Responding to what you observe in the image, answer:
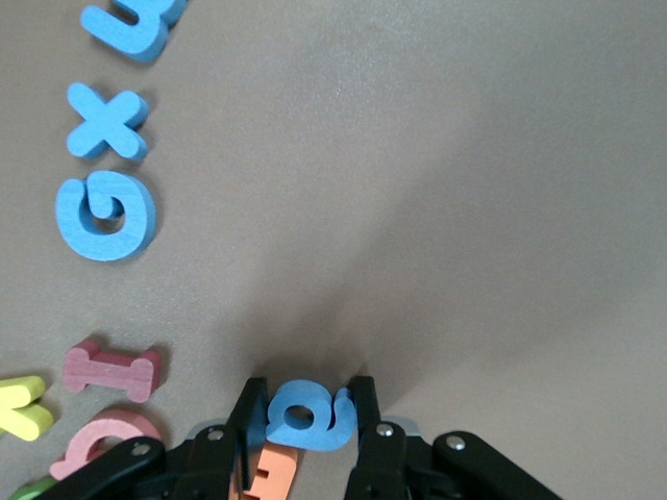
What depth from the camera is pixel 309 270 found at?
0.505 ft

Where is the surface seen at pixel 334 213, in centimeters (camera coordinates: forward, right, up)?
(15.2, -0.1, 1.5)

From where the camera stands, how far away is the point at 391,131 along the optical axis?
0.15 metres

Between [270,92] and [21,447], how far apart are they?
16.8 centimetres

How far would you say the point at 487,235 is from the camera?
0.15m

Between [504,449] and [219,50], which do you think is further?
[504,449]

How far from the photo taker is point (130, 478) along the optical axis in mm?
99

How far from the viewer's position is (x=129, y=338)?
15.4 centimetres

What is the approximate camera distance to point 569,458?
0.17m

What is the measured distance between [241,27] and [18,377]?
154 millimetres

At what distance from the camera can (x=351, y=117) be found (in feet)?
0.49

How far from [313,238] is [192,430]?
90mm

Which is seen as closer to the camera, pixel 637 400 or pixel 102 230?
pixel 102 230

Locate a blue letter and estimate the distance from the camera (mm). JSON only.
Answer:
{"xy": [307, 415], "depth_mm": 157}

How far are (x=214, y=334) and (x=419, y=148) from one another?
0.346 ft

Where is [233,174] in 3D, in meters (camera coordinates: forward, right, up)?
(0.149, -0.038, 0.028)

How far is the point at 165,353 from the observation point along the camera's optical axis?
15.5 centimetres
